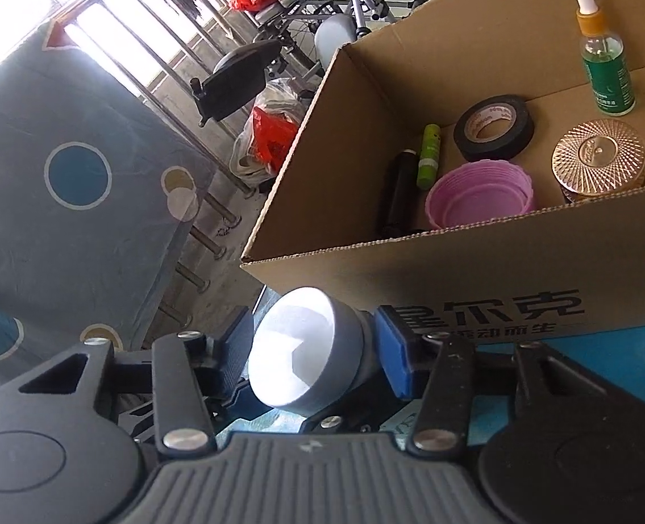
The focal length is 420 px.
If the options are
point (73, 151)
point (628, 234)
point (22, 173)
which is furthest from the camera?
point (73, 151)

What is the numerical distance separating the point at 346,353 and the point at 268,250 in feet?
0.377

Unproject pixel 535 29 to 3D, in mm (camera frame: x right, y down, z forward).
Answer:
(169, -176, 268)

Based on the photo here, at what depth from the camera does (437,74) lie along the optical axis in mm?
335

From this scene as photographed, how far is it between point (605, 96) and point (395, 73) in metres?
0.183

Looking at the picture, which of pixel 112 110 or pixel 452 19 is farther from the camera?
pixel 112 110

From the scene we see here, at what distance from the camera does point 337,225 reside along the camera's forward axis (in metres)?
0.300

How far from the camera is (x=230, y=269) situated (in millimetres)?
1517

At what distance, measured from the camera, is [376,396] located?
14.9cm

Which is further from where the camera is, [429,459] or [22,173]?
[22,173]

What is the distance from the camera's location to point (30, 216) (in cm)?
104.3

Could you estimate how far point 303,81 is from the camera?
4.917 ft

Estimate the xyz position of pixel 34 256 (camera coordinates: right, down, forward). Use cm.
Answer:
(-83.9, 0.6, 104.5)

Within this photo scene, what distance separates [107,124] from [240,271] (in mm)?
690

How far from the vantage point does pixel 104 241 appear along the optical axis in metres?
1.231

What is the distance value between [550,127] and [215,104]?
97.5 centimetres

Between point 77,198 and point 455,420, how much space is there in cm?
136.9

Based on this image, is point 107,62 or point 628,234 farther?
point 107,62

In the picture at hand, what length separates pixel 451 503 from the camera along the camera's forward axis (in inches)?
1.87

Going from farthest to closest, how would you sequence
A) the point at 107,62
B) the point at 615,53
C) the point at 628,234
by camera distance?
the point at 107,62, the point at 615,53, the point at 628,234

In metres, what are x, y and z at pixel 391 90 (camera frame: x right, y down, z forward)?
(0.064, -0.154, 0.362)

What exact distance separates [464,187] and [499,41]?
0.412ft

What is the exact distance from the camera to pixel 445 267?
180 millimetres
